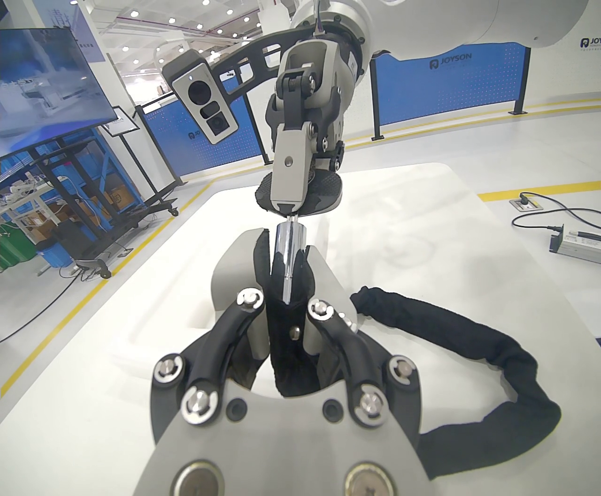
What's the depth of the lock at x=288, y=263 in this frame in cm? No need to be exact. Digits only.
=> 12
From where this photo was taken, how far away is the surface at x=278, y=208 in cm? No need to be exact. Digits only.
=> 14
Quick one: the surface at x=454, y=273 nearer the lens than the surface at x=330, y=252?
=> Yes
Need to know if the surface at x=464, y=84 is further from the camera than the surface at x=118, y=195.
=> No
Taking the surface at x=301, y=317 as the reference, how far behind it is the surface at x=402, y=237 in depth in cm? No need to be exact. Digits only.
=> 23
